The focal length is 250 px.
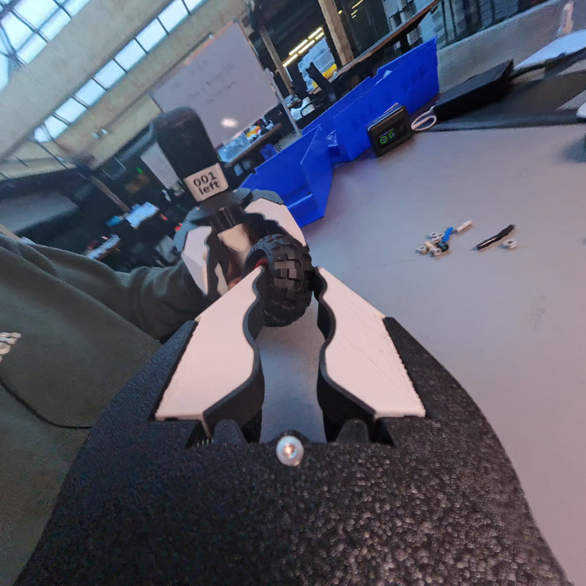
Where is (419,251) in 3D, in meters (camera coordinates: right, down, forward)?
(0.133, -0.044, 0.259)

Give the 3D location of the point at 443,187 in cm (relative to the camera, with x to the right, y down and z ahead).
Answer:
(19.2, -13.5, 31.5)

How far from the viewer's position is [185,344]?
0.271 ft

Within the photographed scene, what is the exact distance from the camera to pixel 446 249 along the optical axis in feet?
0.782

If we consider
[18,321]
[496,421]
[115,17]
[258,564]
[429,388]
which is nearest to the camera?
[258,564]

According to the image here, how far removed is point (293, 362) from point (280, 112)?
3.208 metres

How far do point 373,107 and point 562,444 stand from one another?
2.139 ft

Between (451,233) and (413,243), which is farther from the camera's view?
(413,243)

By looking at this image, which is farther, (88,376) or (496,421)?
(88,376)

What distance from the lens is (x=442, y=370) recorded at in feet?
0.243

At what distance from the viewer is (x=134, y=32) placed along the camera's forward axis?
12.681 ft

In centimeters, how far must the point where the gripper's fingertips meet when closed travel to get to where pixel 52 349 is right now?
26.7

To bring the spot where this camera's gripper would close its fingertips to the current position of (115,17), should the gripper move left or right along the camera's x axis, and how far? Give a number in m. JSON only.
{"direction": "left", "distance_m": 2.701}

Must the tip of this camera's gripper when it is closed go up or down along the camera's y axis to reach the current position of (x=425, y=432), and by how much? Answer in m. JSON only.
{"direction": "down", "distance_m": 0.048}

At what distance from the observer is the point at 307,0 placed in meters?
4.694

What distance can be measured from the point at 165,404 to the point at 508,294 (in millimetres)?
224

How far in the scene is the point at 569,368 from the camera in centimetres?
13.5

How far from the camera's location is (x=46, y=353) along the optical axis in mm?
239

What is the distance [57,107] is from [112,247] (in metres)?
3.306

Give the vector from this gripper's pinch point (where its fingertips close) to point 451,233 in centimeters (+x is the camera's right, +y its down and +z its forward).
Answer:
(16.2, -4.6, 9.9)

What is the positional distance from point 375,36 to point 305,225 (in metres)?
6.878

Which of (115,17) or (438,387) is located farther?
(115,17)

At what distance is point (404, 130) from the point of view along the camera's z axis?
1.565 feet

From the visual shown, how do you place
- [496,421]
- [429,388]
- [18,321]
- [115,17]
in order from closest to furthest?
[429,388], [496,421], [18,321], [115,17]

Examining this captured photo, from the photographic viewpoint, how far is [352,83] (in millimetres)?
3265

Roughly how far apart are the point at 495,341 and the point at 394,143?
47.3 centimetres

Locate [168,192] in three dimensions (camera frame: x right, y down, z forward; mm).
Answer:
(-2217, -1792, 4394)
